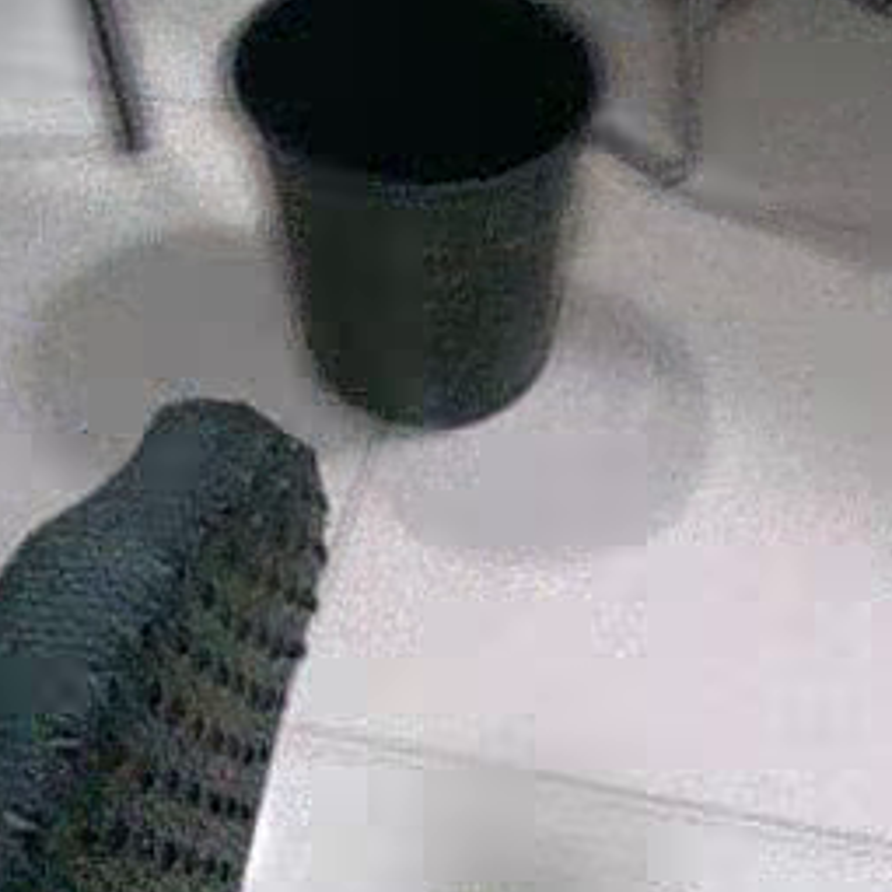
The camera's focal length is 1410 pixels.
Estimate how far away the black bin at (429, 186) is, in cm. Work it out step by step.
Actual span ≈ 19.1 cm
Opposite edges: (285, 229), (583, 141)
Apparent span = √((583 − 285)² + (229 − 141)²) = 311 px
Depth = focal length × actual span / apparent span = 1410 × 19.1 / 311 = 86.6 cm
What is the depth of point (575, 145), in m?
0.838
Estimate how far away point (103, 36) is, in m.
1.026
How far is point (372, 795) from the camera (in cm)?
80.2
